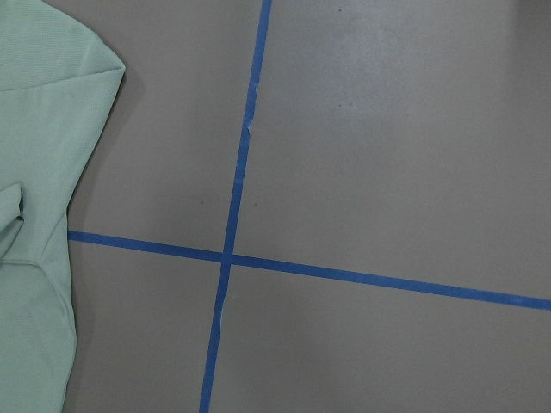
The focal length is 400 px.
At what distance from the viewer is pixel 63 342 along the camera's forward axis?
0.397 m

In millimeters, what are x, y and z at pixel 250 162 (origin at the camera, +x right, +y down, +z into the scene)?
(-27, -44, 402)

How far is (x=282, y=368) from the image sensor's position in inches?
15.24

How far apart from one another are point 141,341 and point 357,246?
23.4 centimetres

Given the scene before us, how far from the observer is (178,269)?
1.310ft

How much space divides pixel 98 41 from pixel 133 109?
79 millimetres

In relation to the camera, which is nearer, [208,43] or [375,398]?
[375,398]

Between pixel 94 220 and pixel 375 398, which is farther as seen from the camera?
pixel 94 220

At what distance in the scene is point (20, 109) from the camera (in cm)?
42.0

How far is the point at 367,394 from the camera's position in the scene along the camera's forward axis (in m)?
0.381

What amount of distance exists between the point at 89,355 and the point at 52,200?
162mm

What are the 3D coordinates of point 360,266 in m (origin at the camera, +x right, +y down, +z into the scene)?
(0.082, 0.060, 0.389)

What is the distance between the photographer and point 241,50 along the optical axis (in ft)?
1.346

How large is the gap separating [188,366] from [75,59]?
33.8cm

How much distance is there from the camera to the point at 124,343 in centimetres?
39.7

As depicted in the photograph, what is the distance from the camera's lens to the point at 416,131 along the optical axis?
1.293 ft

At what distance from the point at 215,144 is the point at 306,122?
94 mm

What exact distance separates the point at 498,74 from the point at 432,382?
307mm

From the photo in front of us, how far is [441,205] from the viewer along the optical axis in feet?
1.274

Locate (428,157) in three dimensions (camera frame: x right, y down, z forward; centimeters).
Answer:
(14.9, -4.7, 39.2)
